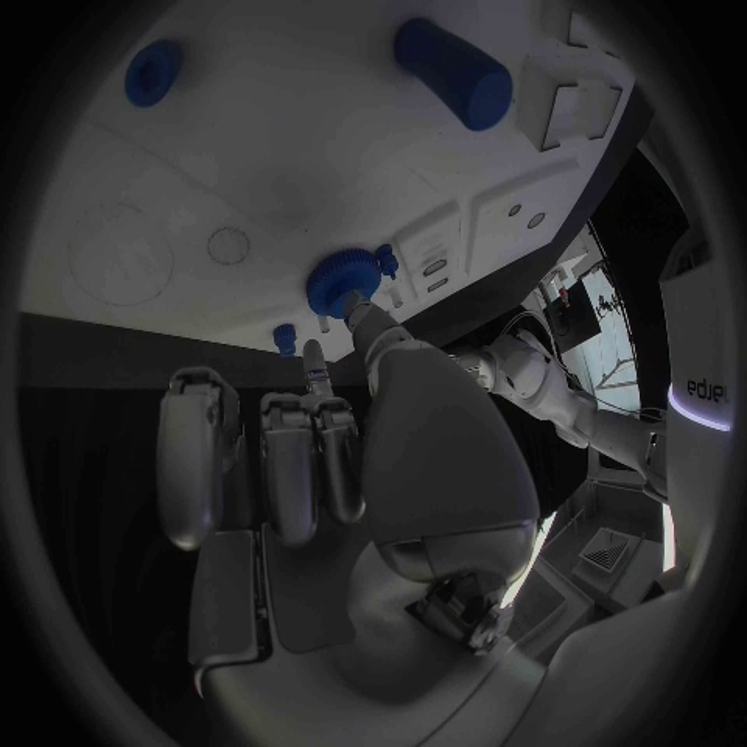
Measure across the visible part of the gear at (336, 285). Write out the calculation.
Real size ≈ 5.4 cm
Endpoints: (311, 305), (374, 257)
Apparent size = √((374 − 311)² + (305 − 257)²) = 79 px
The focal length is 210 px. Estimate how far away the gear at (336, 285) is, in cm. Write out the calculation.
Depth = focal length × real size ÷ apparent size = 210 × 5.4 ÷ 79 = 14.4 cm
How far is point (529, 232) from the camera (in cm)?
17.0
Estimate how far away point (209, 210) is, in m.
0.067
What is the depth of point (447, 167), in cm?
9.5
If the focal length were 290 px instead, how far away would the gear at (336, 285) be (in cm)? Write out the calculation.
Depth = focal length × real size ÷ apparent size = 290 × 5.4 ÷ 79 = 19.8 cm
